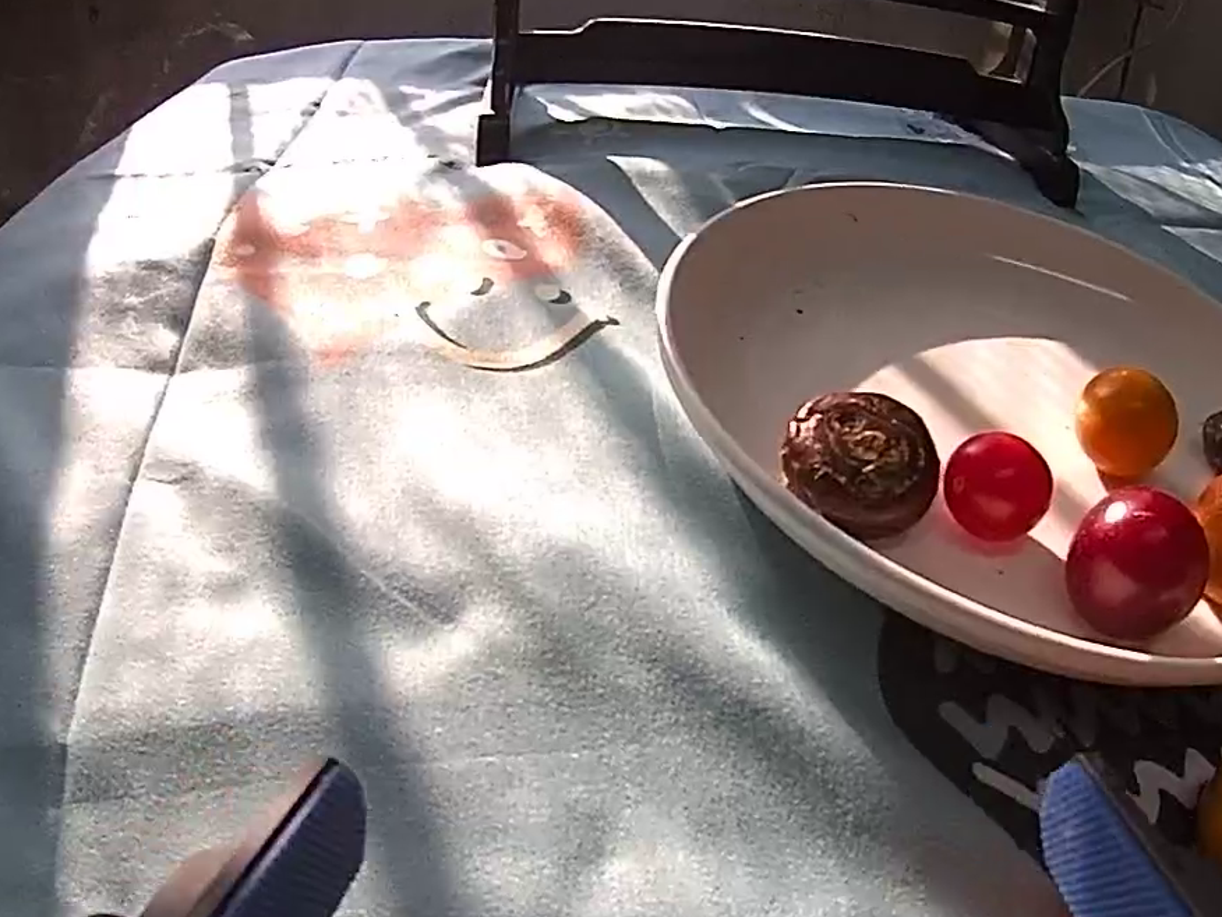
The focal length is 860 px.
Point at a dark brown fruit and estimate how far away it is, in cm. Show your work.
Position in the image: (860, 461)
Edges: (797, 410), (927, 507)
Span in the image = sqrt((927 - 797)^2 + (507 - 410)^2) = 162 px
True span ≈ 4.3 cm
Depth = focal length * true span / span in the image = 860 * 4.3 / 162 = 22.8 cm
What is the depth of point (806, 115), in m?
0.53
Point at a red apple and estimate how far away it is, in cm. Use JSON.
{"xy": [1138, 556], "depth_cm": 19.3}
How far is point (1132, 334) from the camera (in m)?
0.33
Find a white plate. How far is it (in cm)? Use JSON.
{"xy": [968, 310], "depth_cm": 33.1}
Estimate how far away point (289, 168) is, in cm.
36.8
